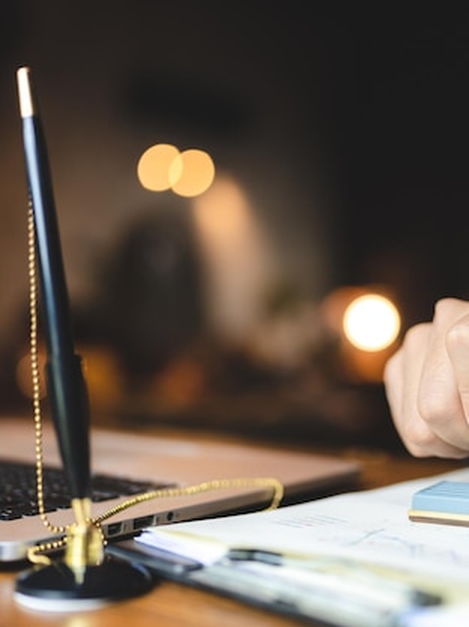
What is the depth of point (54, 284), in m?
0.396
